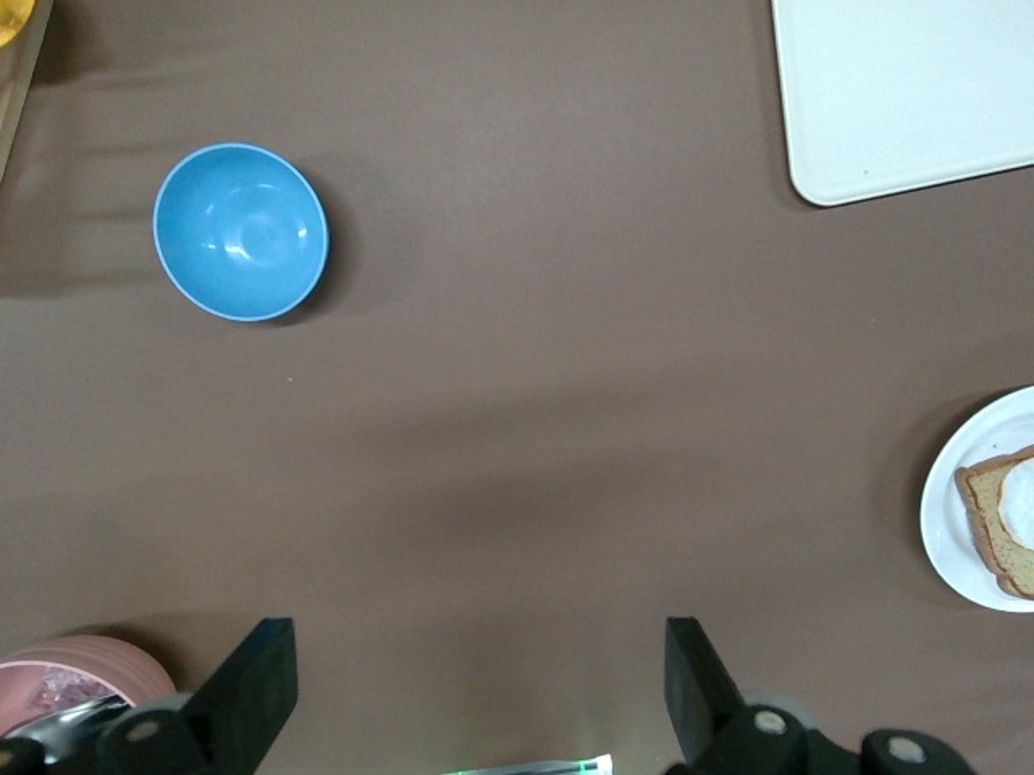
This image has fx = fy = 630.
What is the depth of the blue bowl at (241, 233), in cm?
50.6
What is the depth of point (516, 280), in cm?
54.6
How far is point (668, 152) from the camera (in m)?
0.53
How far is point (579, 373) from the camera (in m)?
0.56
